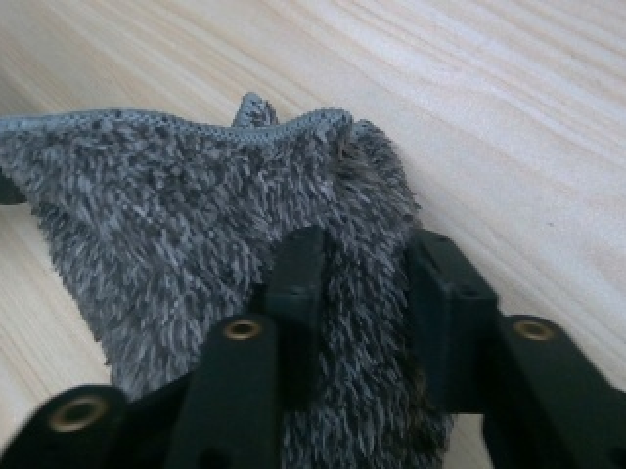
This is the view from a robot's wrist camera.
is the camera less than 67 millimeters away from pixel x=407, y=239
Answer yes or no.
no
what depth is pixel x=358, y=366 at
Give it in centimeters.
9.3 centimeters
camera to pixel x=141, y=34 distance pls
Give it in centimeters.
19.3 centimeters
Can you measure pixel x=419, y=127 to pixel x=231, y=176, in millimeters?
75 millimeters
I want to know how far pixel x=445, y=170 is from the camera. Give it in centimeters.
14.8 centimeters
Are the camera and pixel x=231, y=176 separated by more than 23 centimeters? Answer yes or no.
no
